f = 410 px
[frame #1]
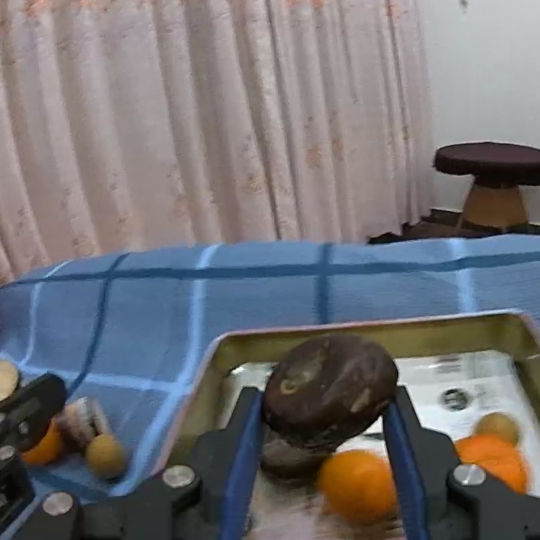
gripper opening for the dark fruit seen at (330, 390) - 31 mm
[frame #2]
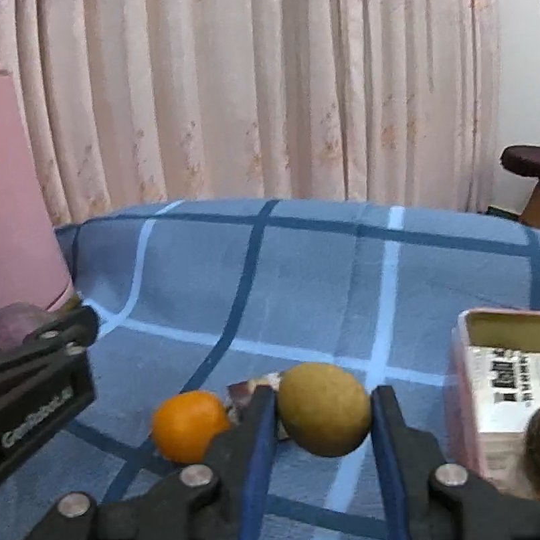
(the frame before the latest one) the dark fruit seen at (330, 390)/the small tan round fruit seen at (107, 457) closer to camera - the dark fruit
